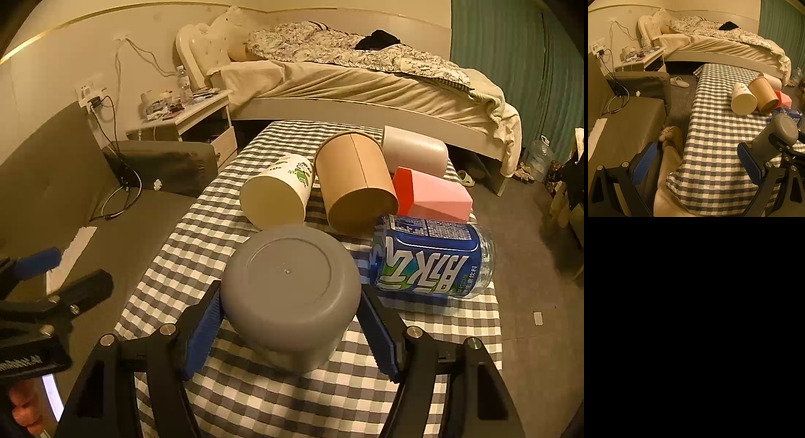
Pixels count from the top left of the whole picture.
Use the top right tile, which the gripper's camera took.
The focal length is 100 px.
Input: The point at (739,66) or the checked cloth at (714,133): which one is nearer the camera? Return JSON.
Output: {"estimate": "checked cloth at (714,133)"}
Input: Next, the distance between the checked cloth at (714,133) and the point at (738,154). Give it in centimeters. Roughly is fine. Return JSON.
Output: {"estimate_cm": 13}
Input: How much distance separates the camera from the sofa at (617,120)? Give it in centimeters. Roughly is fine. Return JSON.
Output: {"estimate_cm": 48}
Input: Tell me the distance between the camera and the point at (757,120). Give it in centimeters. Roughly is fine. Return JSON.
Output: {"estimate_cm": 26}
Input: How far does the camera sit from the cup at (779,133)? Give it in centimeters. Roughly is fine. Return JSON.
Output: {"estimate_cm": 12}
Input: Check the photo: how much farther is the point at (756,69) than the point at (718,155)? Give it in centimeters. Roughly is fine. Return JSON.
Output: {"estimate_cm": 91}
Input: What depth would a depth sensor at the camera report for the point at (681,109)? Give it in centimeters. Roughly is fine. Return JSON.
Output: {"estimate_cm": 96}
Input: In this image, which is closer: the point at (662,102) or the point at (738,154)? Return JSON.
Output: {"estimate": "point at (738,154)"}
